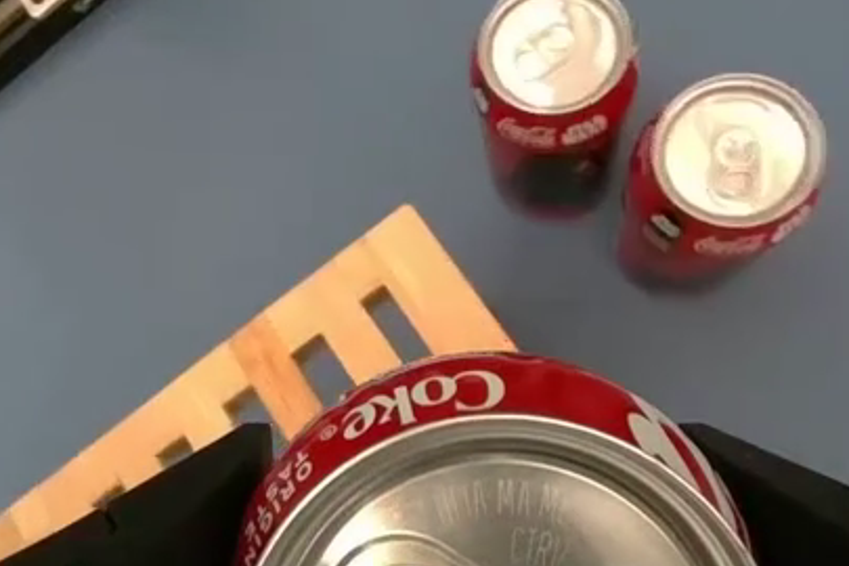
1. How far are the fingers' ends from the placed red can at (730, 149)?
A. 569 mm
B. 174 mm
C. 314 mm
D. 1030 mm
B
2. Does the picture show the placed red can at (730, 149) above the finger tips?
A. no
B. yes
B
